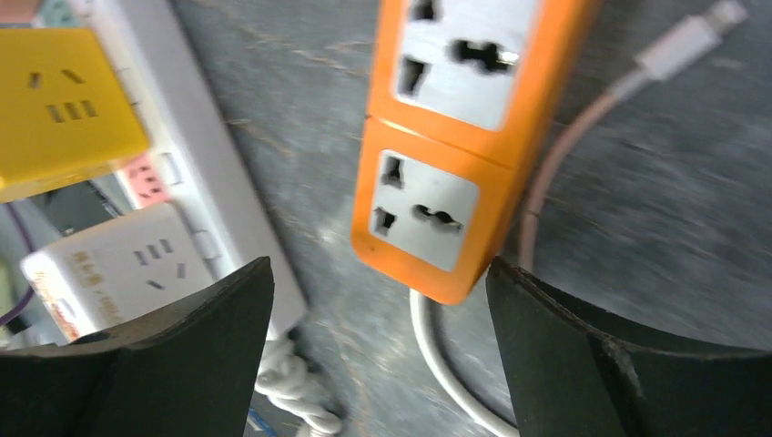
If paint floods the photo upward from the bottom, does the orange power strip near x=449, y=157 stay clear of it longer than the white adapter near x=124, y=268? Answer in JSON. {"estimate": "yes"}
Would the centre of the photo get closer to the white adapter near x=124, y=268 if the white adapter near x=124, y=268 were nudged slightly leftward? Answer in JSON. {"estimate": "no"}
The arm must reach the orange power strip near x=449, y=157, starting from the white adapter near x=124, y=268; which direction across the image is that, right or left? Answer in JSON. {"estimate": "right"}
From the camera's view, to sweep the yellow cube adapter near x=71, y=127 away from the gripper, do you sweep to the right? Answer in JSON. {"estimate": "no"}
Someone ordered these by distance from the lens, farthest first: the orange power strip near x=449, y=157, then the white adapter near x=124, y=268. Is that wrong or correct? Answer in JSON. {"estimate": "wrong"}
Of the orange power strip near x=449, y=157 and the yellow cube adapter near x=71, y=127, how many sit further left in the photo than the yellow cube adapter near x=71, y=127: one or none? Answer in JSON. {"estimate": "none"}
